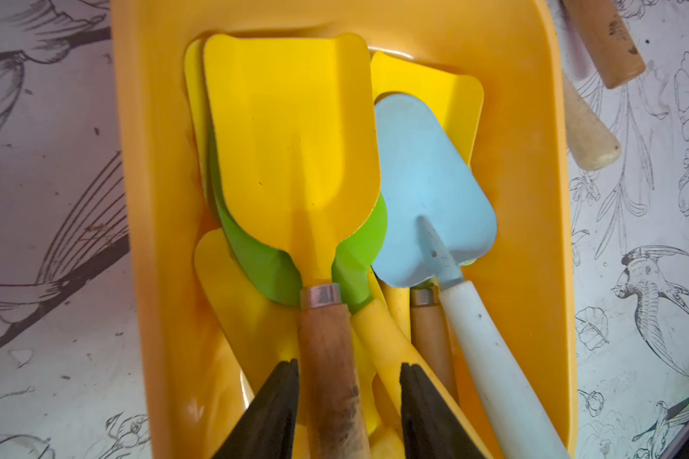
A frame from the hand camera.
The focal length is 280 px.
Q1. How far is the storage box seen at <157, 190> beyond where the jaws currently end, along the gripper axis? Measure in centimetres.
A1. 1.3 centimetres

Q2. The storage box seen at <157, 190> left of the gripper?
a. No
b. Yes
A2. b. Yes

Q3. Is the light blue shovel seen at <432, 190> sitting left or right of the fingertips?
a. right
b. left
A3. a. right

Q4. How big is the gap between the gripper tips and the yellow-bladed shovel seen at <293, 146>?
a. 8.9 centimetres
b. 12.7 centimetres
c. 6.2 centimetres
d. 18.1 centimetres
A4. a. 8.9 centimetres

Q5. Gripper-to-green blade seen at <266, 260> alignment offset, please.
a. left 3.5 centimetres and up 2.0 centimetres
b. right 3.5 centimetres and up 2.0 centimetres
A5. a. left 3.5 centimetres and up 2.0 centimetres

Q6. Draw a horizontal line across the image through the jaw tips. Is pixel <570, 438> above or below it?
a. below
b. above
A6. a. below

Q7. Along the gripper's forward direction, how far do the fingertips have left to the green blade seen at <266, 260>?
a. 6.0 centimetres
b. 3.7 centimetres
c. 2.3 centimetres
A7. b. 3.7 centimetres

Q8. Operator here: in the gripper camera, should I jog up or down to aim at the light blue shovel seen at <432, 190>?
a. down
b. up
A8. b. up

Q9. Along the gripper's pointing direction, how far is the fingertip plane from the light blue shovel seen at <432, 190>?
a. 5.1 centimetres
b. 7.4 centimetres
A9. b. 7.4 centimetres

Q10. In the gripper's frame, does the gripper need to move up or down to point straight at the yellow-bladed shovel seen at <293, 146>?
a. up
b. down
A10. a. up

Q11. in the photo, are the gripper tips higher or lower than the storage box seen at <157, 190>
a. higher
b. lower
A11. b. lower

